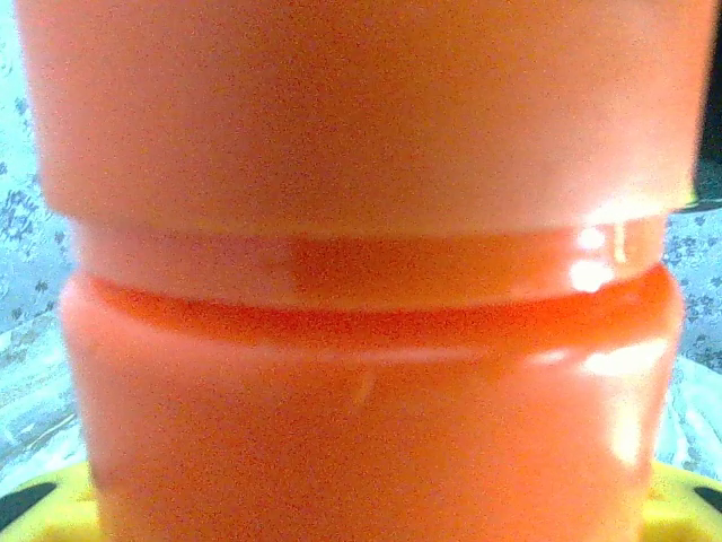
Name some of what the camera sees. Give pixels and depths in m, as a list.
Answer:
- container [361,340]: 0.044 m

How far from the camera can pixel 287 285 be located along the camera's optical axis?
0.149 ft

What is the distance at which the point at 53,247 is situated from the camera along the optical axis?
43.5 centimetres

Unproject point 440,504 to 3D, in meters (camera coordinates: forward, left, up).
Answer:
(0.046, -0.008, -0.024)

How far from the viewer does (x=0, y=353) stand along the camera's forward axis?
0.393m

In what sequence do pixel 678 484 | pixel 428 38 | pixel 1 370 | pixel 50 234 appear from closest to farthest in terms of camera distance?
pixel 428 38 → pixel 678 484 → pixel 1 370 → pixel 50 234

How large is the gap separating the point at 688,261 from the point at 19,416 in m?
0.750

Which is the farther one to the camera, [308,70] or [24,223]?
[24,223]

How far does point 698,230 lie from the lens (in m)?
0.556

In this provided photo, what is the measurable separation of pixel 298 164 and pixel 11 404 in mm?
442

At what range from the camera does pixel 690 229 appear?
55.9cm

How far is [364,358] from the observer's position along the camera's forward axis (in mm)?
44

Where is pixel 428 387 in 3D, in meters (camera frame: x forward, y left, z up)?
(0.044, -0.006, -0.011)

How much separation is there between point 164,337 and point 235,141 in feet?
0.072

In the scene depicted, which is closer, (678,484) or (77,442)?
(678,484)

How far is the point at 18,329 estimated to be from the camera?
417 mm

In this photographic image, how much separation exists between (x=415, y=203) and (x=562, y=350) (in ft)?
0.073

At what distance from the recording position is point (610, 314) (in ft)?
0.164
